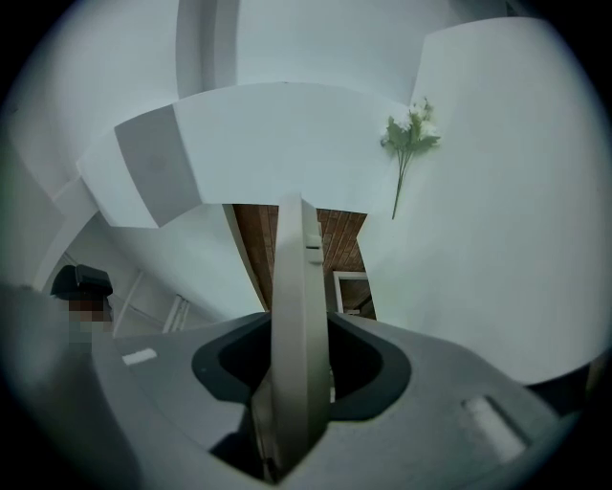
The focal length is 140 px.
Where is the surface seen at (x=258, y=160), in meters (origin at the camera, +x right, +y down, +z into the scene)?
(-0.130, -0.214, 0.352)

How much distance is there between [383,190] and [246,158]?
0.413m

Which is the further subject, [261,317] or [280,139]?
[280,139]

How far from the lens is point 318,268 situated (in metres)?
0.094

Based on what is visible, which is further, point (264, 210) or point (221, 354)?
point (264, 210)

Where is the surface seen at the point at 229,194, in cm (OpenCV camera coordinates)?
(-25.3, -14.7, 43.1)

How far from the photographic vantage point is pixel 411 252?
30.9 cm

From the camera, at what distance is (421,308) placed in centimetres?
24.6

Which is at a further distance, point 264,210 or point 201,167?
point 264,210

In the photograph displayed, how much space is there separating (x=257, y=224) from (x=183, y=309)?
1.766 m

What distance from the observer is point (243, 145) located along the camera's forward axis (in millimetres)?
318

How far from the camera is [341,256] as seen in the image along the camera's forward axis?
1.005m

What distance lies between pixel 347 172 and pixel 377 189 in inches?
4.46

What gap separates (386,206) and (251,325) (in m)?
0.475

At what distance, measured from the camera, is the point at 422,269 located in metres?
0.269

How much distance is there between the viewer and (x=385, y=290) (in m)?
0.379

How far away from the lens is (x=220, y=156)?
333 millimetres
